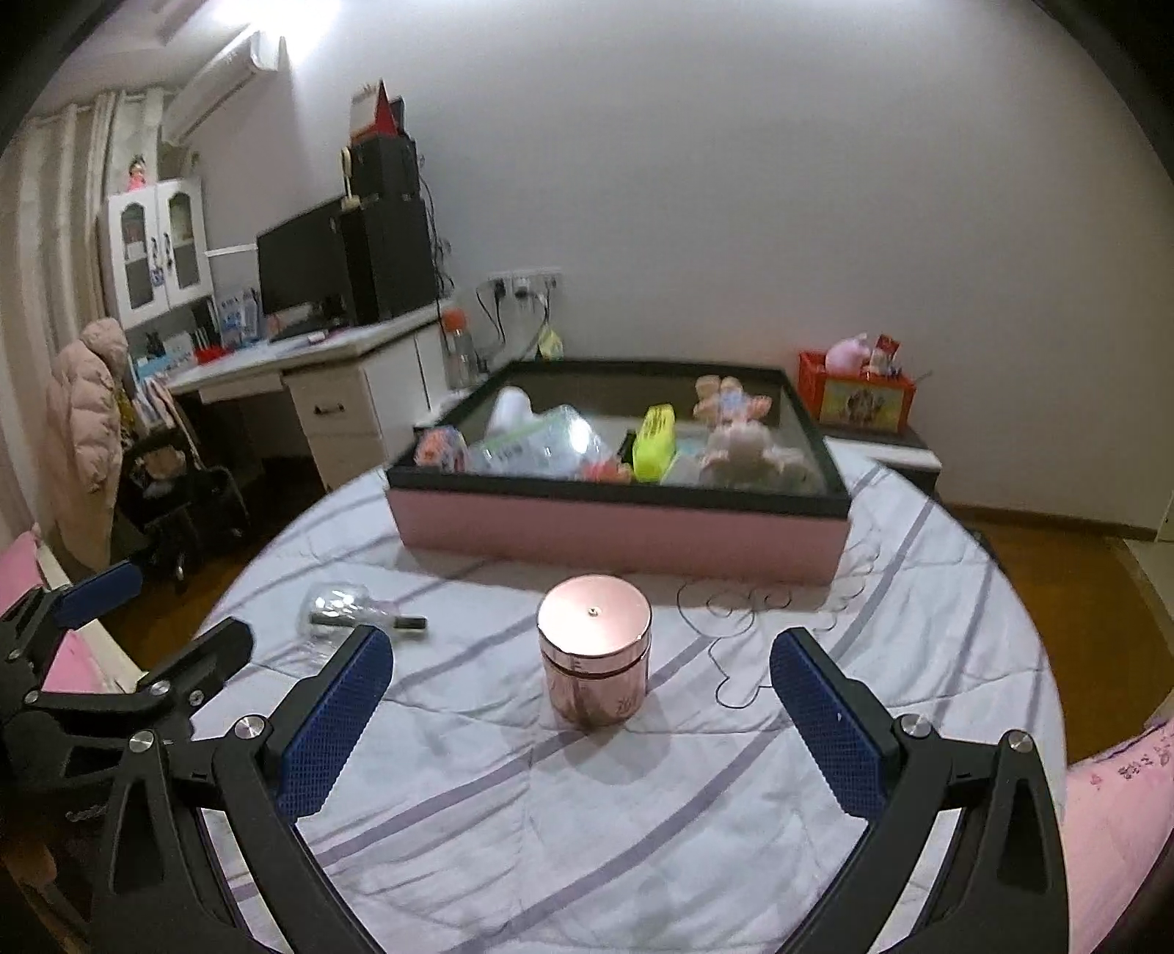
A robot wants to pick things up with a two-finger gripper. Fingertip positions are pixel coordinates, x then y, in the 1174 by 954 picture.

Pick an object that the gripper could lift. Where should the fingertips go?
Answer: [[520, 664], [674, 653]]

